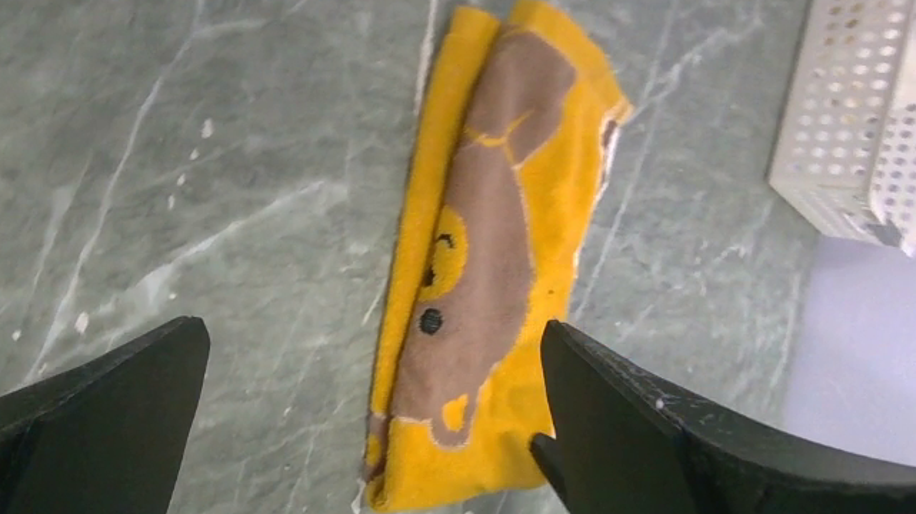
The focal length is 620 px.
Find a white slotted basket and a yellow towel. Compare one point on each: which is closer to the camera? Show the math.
White slotted basket: at (892, 3), depth ≈ 51.2 cm
Yellow towel: at (526, 109), depth ≈ 29.5 cm
Depths: 29.5 < 51.2
Closer: yellow towel
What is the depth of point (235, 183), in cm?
24.1
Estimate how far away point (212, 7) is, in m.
0.226
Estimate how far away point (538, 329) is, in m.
0.343
